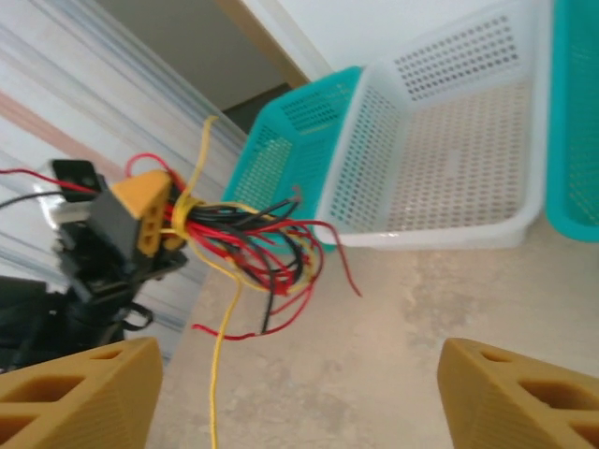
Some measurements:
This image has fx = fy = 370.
[request] In this picture, how far from the camera is the teal basket at x=573, y=170?
A: 63.4 cm
B: 33.2 cm
C: 9.1 cm
D: 17.4 cm
[reply] B
[request] In image terms, is the teal basket at x=573, y=170 left of the end effector?
A: No
B: Yes
[reply] A
